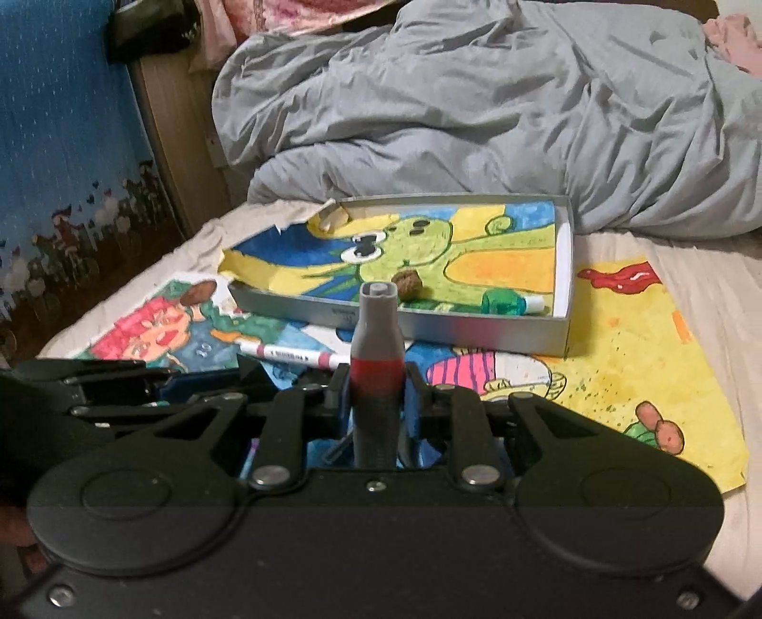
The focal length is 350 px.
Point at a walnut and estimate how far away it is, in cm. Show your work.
Position in the image: (408, 284)
Edges: (401, 269), (414, 299)
Size in pixels = sqrt((414 - 401)^2 + (299 - 269)^2) = 33 px
Real size ≈ 3.2 cm
Distance from the camera = focal length * real size / size in pixels = 350 * 3.2 / 33 = 33.9 cm
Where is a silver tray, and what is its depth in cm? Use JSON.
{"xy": [429, 329], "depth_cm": 26.7}
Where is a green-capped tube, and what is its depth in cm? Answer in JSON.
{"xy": [512, 303], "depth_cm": 27.1}
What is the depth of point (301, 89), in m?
0.662
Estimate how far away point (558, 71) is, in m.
0.445
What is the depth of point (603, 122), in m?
0.372
